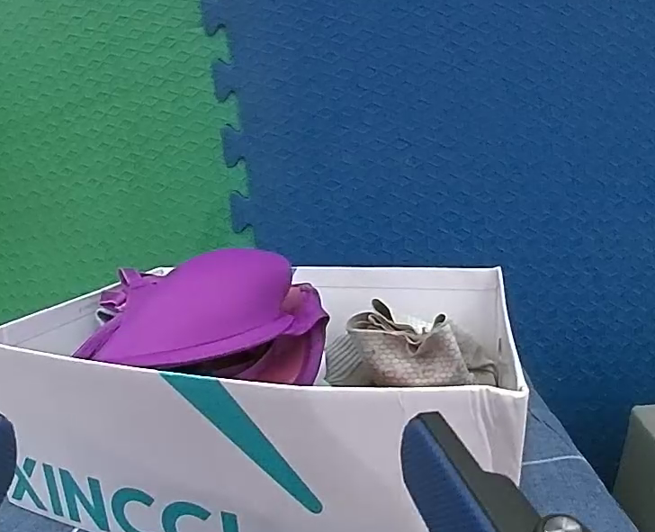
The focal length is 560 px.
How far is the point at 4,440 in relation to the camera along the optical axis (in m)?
0.090

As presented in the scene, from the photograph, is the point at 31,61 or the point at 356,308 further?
the point at 31,61

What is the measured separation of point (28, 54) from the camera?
1.925 feet

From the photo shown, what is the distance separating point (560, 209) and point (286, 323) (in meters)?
0.404

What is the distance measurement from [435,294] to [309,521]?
231 millimetres

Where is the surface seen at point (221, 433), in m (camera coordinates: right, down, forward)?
(-0.044, 0.073, 0.228)

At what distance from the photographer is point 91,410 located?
248mm

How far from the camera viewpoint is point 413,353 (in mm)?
353

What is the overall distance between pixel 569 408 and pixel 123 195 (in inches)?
23.45

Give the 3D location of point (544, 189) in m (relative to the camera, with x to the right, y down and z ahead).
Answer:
(0.235, -0.079, 0.556)

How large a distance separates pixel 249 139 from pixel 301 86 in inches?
3.27

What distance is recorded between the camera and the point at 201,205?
62.4 centimetres

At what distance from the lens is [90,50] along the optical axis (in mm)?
578

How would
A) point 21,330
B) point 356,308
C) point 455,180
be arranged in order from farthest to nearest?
point 455,180
point 356,308
point 21,330

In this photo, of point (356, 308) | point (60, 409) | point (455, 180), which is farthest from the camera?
point (455, 180)

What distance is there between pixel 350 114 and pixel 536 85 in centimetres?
20.3

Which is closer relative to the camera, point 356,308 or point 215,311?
point 215,311

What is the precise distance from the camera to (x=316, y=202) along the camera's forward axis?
1.963 feet

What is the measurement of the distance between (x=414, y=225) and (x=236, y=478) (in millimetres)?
403

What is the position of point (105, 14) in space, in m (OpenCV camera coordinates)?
(-0.247, -0.297, 0.560)

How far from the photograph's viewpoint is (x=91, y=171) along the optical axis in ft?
2.059

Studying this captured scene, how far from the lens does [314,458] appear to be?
0.220 meters

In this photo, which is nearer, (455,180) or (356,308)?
(356,308)
